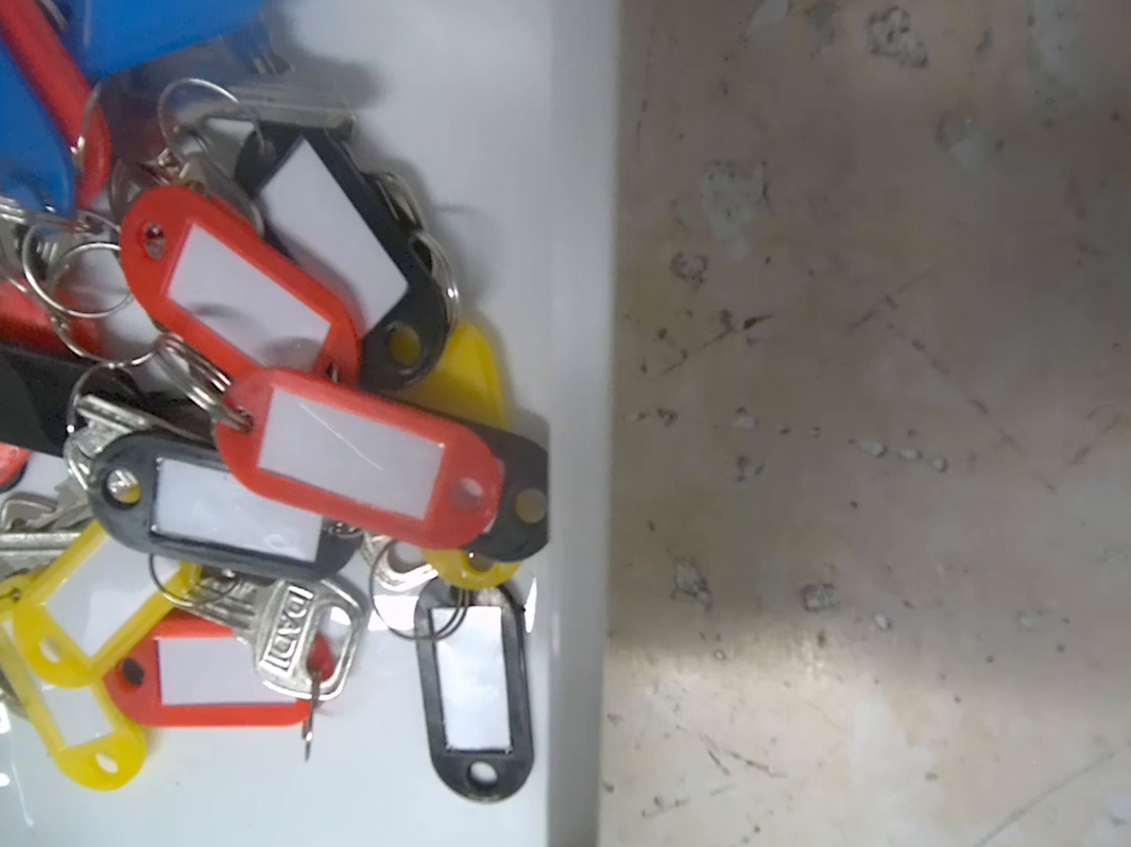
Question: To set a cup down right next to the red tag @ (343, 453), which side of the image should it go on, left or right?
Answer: left

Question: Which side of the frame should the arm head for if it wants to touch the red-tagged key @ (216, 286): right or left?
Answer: left

